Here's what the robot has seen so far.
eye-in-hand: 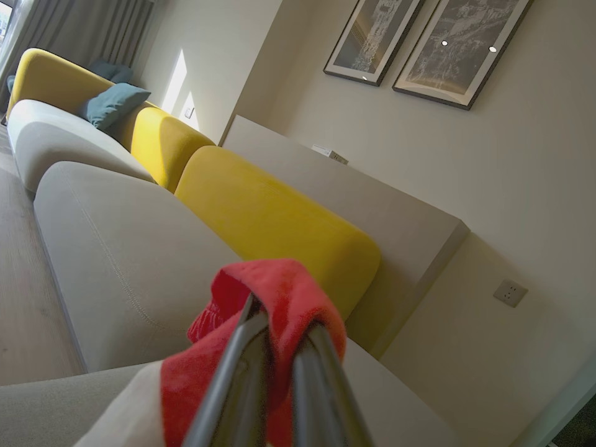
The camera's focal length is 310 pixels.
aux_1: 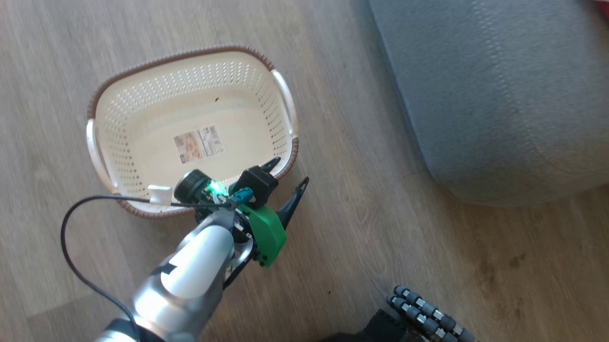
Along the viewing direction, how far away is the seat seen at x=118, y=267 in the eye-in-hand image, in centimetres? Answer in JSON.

{"value_cm": 71.3}

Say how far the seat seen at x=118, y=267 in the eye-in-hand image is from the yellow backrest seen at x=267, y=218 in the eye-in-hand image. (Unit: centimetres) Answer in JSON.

{"value_cm": 52.5}

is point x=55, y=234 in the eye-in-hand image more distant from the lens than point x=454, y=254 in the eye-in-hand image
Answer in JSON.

{"value": false}

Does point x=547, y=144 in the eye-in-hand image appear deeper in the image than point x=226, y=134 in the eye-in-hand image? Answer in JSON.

{"value": false}

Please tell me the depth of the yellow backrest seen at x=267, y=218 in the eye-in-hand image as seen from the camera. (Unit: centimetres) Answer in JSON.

{"value_cm": 110.5}

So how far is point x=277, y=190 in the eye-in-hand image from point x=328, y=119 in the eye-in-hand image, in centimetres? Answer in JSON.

{"value_cm": 70.2}

